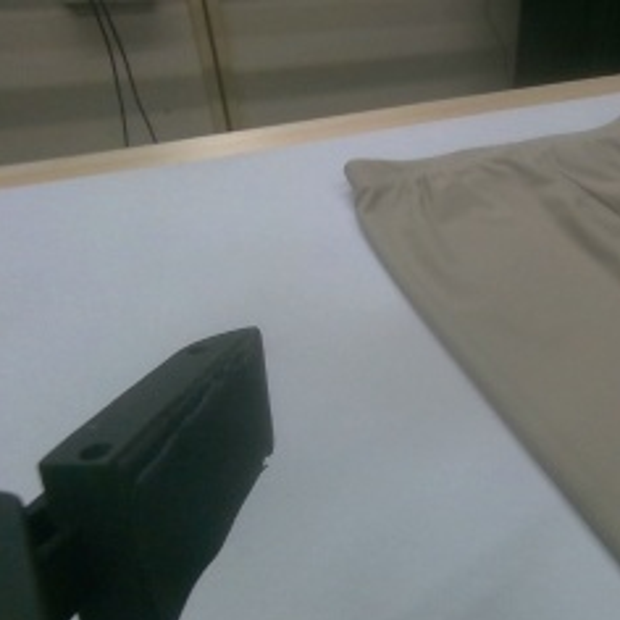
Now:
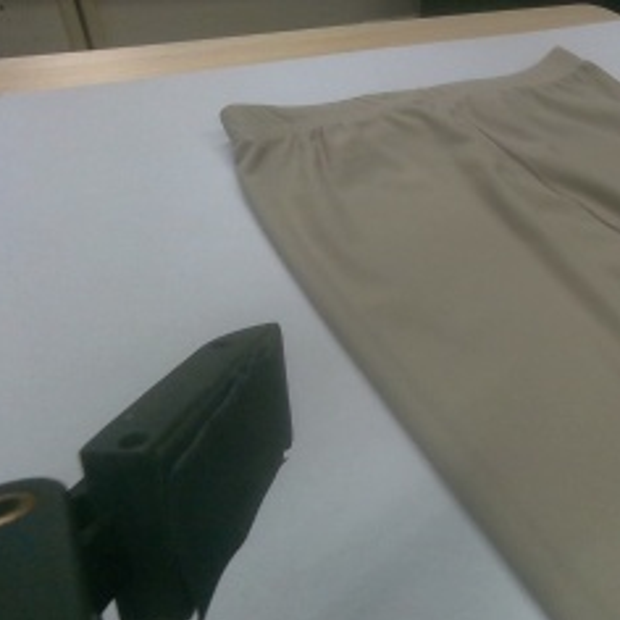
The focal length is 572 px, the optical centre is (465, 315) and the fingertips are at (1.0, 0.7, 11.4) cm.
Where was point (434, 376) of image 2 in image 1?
[520, 371]
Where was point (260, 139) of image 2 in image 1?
[375, 186]
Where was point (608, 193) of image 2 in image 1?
out of view
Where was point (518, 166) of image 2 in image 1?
[597, 202]
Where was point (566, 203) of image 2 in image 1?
out of view
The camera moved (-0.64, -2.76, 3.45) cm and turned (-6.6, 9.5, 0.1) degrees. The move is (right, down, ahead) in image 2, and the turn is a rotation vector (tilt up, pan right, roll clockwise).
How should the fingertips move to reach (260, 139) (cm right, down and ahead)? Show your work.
Match in image 1: (375, 186)
Lens distortion: small
Corrected for the turn = (375, 186) rotated by (6.6, -9.5, -0.1) degrees = (269, 108)
Disparity in y = 108 - 139 = -31 px
Pixels from centre = 108 - 315 = -207 px
Depth = (focal length · move down - pixels from centre · move ahead) / disparity = (572 · (-2.76) - (-207) · 3.45) / (-31) = (-1578.72 - (-714.15)) / (-31) = -864.57 / (-31) = 27.9 cm
Right of the camera = (x - centre x) · depth / focal length = (260 - 465) · 27.9 / 572 = -10.0 cm
Down from the camera = (y - centre y) · depth / focal length = (139 - 315) · 27.9 / 572 = -8.6 cm
Offset = (right, down, depth) - fingertips = (-10.0, -8.6, 27.9) - (1.0, 0.7, 11.4) = (-11.0, -9.3, 16.5) cm
Would the fingertips close on that exact spot? no
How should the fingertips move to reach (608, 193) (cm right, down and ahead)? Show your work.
Match in image 1: out of view, so can't triangulate
Depth by eye ≈ 30.6 cm
Right of the camera = (x - centre x) · depth / focal length = (608 - 465) · 30.6 / 572 = 7.7 cm
Down from the camera = (y - centre y) · depth / focal length = (193 - 315) · 30.6 / 572 = -6.5 cm
Offset = (right, down, depth) - fingertips = (7.7, -6.5, 30.6) - (1.0, 0.7, 11.4) = (6.7, -7.2, 19.2) cm
Would the fingertips close on that exact spot? no
